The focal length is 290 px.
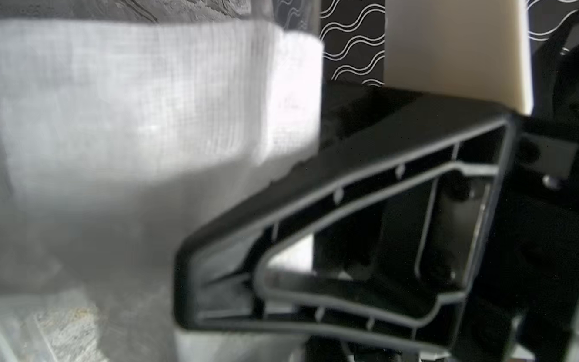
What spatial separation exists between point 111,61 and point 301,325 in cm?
6.5

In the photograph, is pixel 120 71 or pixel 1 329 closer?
pixel 120 71

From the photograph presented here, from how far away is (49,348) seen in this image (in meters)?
0.17

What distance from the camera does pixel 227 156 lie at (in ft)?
0.22

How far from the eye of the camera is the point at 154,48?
0.177 ft

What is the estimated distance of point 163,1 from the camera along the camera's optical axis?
283mm

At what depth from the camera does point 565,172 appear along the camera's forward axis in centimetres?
8.1

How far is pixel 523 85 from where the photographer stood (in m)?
0.09

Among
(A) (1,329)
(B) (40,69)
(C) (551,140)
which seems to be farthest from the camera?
(A) (1,329)

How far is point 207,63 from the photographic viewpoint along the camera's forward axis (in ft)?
0.19

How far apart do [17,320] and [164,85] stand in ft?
0.59

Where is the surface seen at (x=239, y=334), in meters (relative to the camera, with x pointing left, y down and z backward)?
(0.011, 0.031, -0.069)

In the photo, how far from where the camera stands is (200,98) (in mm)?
60

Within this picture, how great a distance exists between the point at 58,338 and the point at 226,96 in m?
0.20

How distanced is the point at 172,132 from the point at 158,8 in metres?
0.28

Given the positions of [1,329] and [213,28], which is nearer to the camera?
[213,28]

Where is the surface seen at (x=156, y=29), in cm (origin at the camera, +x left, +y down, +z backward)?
(2.6, -2.8, -5.3)
